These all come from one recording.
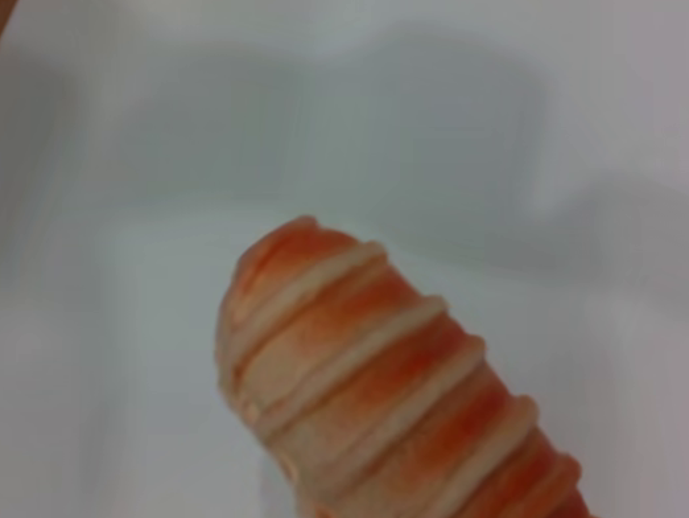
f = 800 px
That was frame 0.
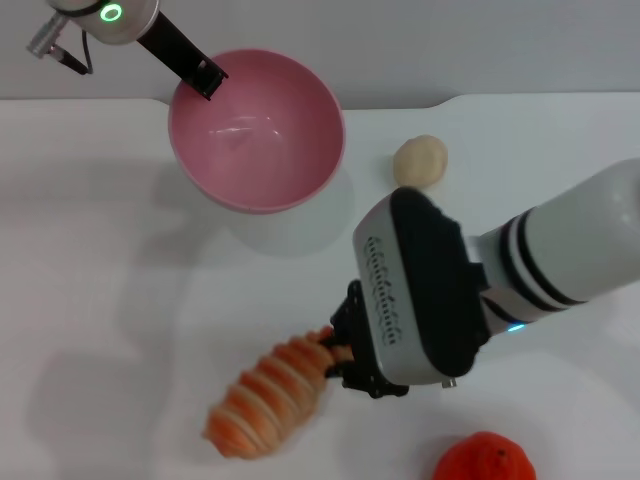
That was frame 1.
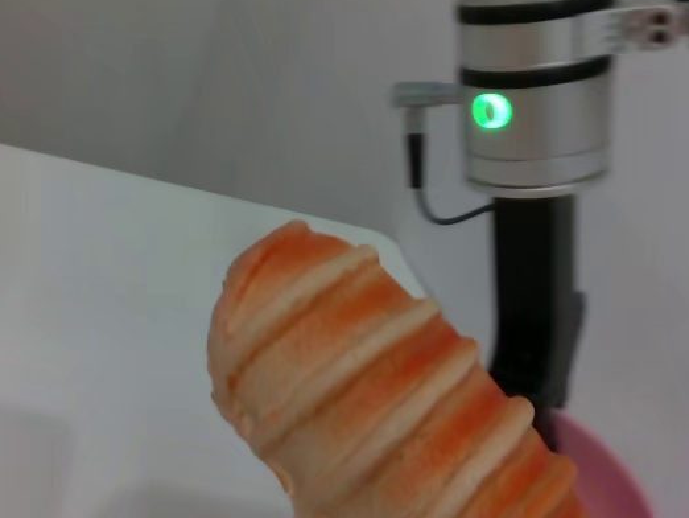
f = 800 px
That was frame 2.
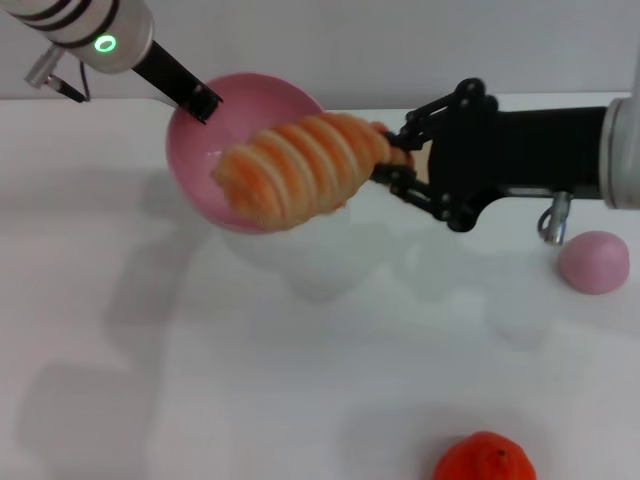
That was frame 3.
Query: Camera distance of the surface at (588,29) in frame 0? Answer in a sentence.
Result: The distance between the lens and the surface at (588,29) in frame 0 is 0.404 meters.
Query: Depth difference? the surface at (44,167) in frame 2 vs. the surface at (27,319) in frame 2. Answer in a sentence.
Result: The range offset of the surface at (44,167) in frame 2 beyond the surface at (27,319) in frame 2 is 0.173 meters.
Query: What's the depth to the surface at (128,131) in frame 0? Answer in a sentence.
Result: Relative to the camera, the surface at (128,131) in frame 0 sits at a depth of 0.311 meters.
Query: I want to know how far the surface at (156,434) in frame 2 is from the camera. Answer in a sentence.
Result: The distance between the lens and the surface at (156,434) in frame 2 is 0.518 meters.
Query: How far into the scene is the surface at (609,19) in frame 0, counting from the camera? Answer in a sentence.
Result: From the lens, the surface at (609,19) in frame 0 is about 0.412 meters away.
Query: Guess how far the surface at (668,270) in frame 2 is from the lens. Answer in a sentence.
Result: The surface at (668,270) in frame 2 sits 0.614 meters from the camera.
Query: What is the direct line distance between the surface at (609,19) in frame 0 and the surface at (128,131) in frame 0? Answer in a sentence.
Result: The surface at (128,131) in frame 0 lies at a distance from the surface at (609,19) in frame 0 of about 0.252 meters.
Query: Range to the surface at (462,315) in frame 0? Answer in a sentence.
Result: From where the picture was taken, the surface at (462,315) in frame 0 is about 0.306 meters away.
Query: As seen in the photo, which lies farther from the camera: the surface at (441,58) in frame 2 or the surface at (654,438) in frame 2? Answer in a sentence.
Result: Out of the surface at (441,58) in frame 2 and the surface at (654,438) in frame 2, the one further from the camera is the surface at (441,58) in frame 2.
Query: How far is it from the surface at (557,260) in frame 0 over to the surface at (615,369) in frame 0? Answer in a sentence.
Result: The direct distance between the surface at (557,260) in frame 0 and the surface at (615,369) in frame 0 works out to 0.048 meters.
